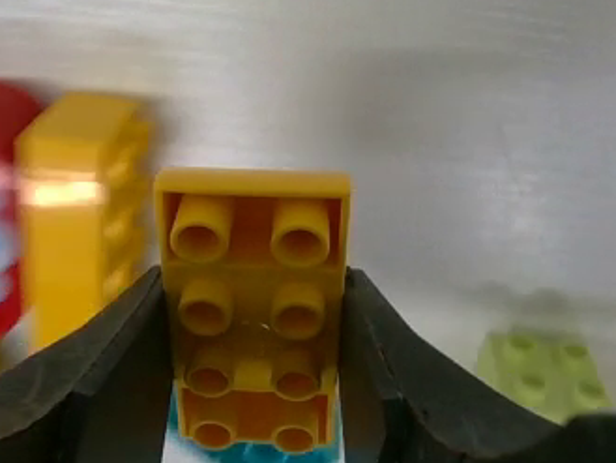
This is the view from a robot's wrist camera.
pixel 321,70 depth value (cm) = 18.9
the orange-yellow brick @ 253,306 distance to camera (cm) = 13.2
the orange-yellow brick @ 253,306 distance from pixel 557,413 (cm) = 10.9
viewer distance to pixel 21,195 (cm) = 17.5
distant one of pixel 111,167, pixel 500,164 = pixel 500,164
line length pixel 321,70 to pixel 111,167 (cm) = 5.9
